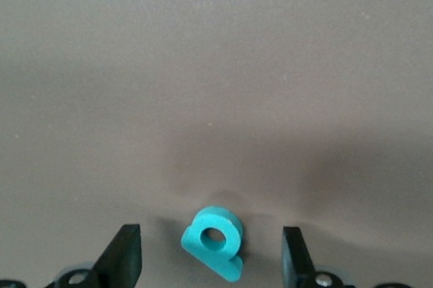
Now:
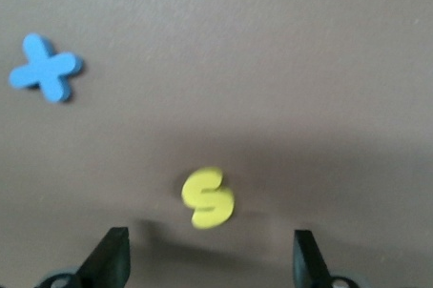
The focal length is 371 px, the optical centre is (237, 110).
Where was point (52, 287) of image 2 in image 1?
on the gripper
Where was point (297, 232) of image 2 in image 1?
on the gripper
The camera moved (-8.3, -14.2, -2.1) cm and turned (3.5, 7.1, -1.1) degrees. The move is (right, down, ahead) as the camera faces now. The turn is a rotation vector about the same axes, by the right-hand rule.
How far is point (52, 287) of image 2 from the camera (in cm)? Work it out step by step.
In image 1: it moves with the camera, so can't triangulate
Depth ~ 10.9 cm
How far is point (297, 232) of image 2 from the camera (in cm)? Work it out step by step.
In image 1: it moves with the camera, so can't triangulate
Depth ~ 14.7 cm
